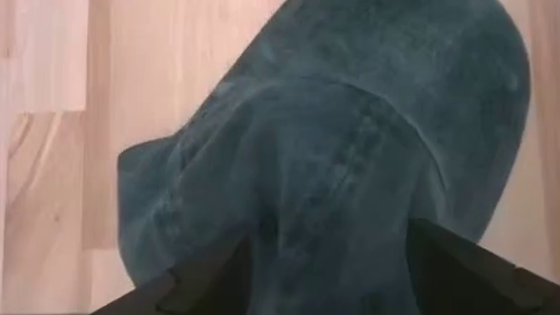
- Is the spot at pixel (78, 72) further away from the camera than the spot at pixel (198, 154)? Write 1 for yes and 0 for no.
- 1
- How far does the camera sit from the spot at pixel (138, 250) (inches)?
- ~6.5 in
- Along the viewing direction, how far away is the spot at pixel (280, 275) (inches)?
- ~4.9 in
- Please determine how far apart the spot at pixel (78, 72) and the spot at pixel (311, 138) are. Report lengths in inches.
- ~6.5 in
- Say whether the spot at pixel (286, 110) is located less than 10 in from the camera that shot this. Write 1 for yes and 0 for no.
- 1
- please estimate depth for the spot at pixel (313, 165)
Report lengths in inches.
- ~5.3 in
